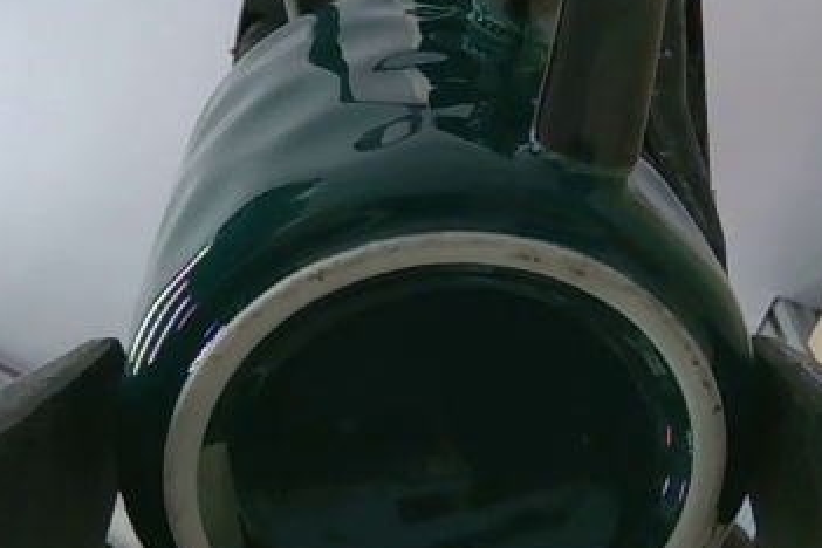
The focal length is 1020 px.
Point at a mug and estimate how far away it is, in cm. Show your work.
Position in the image: (434, 401)
Endpoints: (141, 322), (695, 229)
Span in pixels = √((695 − 141)² + (322 − 229)²) = 562 px
Actual span ≈ 6.5 cm
Depth = focal length × actual span ÷ span in pixels = 1020 × 6.5 ÷ 562 = 11.8 cm
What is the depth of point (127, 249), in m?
0.769
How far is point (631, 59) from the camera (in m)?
0.120
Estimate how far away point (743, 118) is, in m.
0.702
